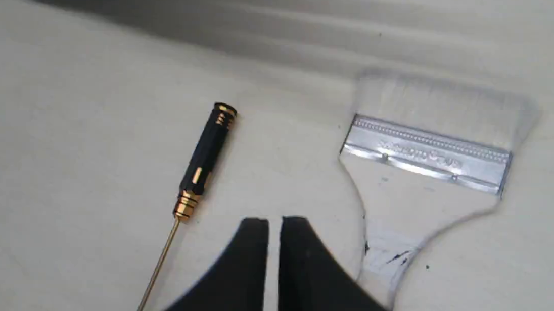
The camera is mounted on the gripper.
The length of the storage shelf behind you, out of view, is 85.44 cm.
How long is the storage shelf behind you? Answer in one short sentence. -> The storage shelf is 85.44 cm long.
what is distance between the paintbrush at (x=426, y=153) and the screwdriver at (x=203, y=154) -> ~14.4 cm.
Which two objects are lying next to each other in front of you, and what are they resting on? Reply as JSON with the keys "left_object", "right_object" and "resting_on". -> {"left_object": "screwdriver with a black and gold handle", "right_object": "white brush with a metal band", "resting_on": "pale flat surface"}
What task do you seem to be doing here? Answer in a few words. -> Reaching for hand tools
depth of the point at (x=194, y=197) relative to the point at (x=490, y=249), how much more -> ~5.0 cm.
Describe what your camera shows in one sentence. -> Black gripper fingers are above a pale surface on which a black and gold screwdriver and a white brush with a metal band are lying.
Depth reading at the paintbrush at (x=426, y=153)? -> ~28.4 cm.
